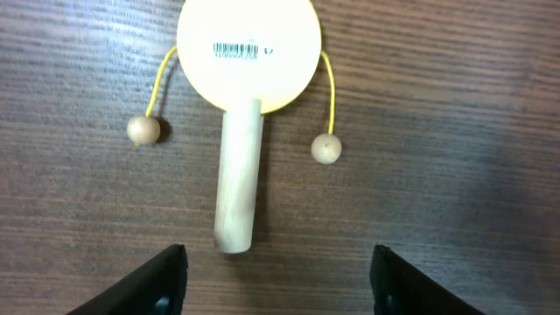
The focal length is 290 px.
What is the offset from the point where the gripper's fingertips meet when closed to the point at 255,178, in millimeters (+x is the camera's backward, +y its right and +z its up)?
(-15, -8, 26)

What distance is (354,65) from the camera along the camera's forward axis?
11.4 centimetres

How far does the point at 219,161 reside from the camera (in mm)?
120

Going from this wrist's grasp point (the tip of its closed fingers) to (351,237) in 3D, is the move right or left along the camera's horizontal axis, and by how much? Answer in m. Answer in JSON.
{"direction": "right", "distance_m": 0.033}

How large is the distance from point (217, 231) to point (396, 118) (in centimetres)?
8.7

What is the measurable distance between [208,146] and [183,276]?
0.051 meters

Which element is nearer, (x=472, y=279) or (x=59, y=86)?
(x=59, y=86)

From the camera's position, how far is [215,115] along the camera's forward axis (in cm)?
11.6

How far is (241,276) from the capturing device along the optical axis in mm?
131

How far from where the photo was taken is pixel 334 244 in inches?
5.13

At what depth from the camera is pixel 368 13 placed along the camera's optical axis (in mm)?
110

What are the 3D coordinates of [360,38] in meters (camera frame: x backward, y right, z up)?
(-0.112, 0.032, 0.047)

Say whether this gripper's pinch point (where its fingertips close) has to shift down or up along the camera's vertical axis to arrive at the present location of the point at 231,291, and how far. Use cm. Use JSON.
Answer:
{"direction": "down", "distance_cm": 2.9}

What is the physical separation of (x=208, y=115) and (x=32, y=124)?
7.2 cm

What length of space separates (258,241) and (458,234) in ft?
0.305

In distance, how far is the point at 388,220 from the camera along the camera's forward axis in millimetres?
129

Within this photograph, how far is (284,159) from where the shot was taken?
0.398ft

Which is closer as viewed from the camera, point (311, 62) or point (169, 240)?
point (311, 62)

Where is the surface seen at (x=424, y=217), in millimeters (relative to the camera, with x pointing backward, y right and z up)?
(-129, 66, -27)

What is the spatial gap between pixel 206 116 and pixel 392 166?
0.270 ft

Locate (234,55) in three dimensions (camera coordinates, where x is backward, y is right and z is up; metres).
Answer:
(-0.100, -0.016, 0.036)

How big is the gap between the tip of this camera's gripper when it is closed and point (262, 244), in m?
0.035

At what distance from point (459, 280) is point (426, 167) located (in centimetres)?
6.1

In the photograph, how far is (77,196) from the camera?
4.77 inches
